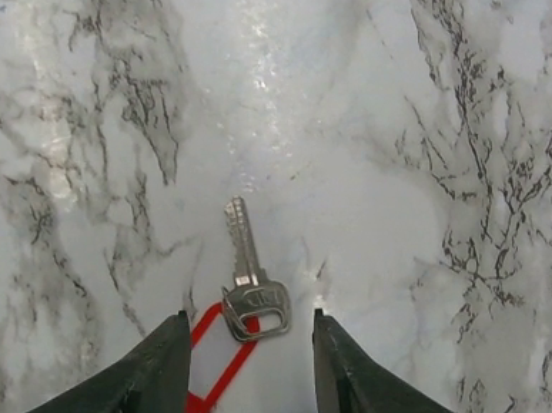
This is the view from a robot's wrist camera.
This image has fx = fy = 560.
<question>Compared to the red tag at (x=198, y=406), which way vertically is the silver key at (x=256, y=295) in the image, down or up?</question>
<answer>up</answer>
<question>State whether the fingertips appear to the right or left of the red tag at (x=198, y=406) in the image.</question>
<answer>right</answer>
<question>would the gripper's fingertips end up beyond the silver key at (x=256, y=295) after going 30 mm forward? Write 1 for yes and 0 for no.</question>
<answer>0</answer>
